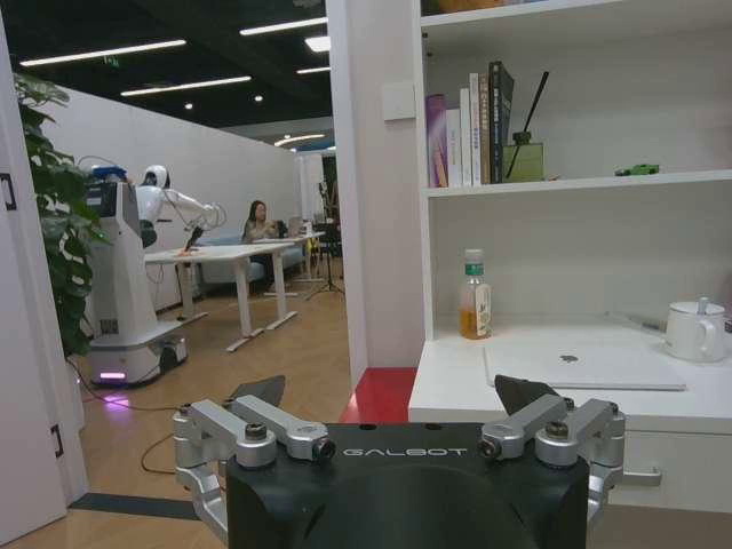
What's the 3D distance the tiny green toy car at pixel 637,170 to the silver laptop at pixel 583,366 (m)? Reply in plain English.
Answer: That's roughly 0.446 meters.
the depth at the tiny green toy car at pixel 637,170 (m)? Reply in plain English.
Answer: Close to 0.938 meters.
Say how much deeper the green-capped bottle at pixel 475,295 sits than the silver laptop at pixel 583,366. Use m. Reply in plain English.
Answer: Something like 0.203 meters.
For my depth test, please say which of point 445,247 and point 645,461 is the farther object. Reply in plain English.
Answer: Point 445,247 is further away.
